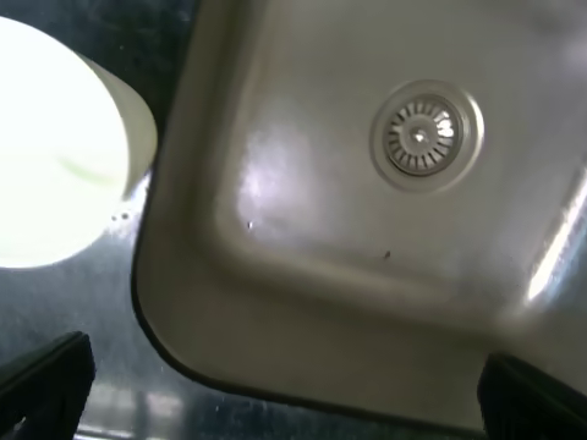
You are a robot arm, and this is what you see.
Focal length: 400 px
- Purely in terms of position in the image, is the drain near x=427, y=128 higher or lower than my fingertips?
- higher
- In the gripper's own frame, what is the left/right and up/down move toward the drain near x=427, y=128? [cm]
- right: 13.9 centimetres, down: 3.5 centimetres
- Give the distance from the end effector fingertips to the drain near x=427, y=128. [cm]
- approx. 36.6 centimetres
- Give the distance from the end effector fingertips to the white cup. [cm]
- approx. 10.0 centimetres
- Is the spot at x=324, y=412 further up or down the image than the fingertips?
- down
